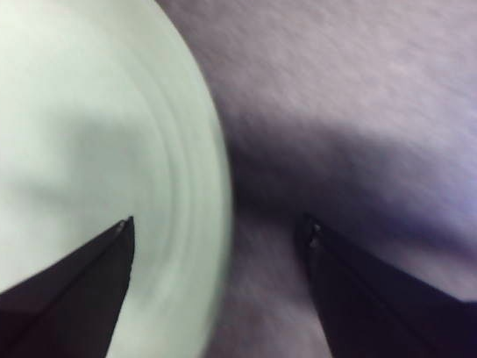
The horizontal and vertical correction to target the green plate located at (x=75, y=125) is 5.6cm to the left and 2.5cm up.
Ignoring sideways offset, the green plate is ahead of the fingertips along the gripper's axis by 3.7cm.
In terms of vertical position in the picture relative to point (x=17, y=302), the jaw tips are further up.
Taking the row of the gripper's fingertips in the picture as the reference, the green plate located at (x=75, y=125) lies above it.
